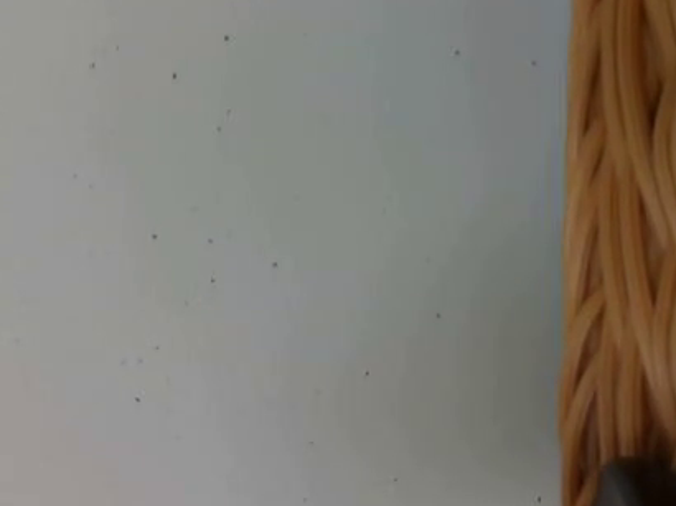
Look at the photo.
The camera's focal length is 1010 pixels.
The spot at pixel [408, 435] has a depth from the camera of 22.8 centimeters.
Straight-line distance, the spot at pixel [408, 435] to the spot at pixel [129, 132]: 9.1 centimeters.
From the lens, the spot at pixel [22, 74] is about 19.2 centimeters away.
